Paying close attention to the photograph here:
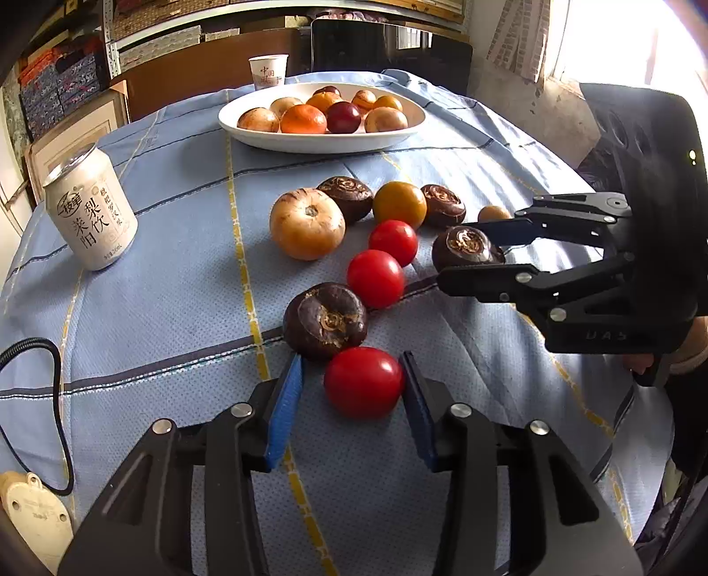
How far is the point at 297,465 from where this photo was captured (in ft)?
0.33

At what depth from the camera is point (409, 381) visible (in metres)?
0.10

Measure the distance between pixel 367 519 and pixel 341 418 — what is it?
5.0 cm

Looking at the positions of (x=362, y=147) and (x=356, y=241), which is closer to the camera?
(x=356, y=241)

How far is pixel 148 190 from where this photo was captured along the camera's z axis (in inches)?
8.32

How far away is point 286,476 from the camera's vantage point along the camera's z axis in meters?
0.10

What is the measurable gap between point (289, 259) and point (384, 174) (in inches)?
5.19

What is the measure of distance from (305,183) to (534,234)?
18.2 centimetres

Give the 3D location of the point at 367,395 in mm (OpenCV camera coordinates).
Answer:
(6, 39, 97)

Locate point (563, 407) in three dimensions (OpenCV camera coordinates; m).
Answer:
(0.124, 0.067, 0.111)

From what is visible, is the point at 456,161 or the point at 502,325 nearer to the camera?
the point at 502,325

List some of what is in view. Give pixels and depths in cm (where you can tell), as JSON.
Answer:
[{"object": "black cable", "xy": [57, 398]}, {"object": "red tomato", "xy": [364, 381], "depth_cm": 9.8}, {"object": "beige plug", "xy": [36, 514]}]

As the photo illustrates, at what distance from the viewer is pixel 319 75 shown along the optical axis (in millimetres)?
480

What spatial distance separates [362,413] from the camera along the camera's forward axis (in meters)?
0.10

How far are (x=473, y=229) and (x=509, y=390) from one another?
0.09 m

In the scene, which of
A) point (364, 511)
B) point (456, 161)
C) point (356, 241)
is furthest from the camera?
point (456, 161)

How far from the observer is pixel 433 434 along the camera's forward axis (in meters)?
0.07

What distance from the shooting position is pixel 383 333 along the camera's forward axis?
5.63 inches
